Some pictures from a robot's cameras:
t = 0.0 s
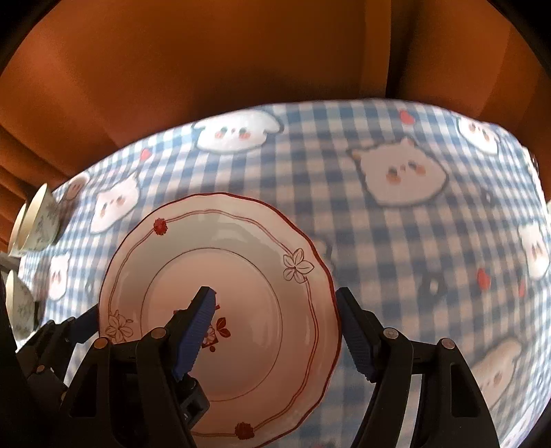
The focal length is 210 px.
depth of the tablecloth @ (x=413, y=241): 5.6in
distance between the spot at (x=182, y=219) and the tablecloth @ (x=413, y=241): 7.1in
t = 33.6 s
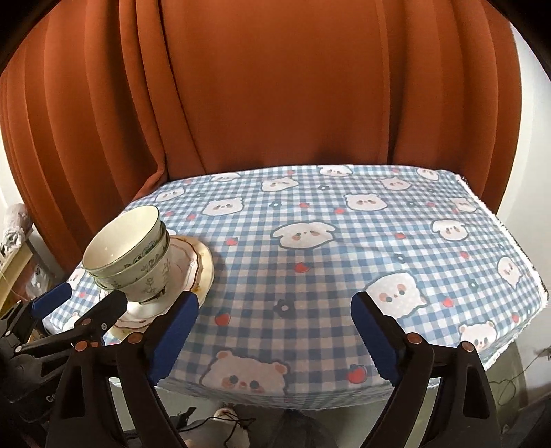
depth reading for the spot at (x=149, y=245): 8.1in
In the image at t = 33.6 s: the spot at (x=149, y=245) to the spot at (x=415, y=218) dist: 19.6in
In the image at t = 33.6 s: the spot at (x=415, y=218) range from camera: 15.7in
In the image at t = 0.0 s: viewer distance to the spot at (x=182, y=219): 5.9in
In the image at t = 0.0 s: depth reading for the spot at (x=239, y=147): 8.3in
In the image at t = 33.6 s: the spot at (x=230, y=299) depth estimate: 11.5in
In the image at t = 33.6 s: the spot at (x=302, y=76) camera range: 17.7in
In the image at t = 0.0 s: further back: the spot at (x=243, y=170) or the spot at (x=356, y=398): the spot at (x=243, y=170)
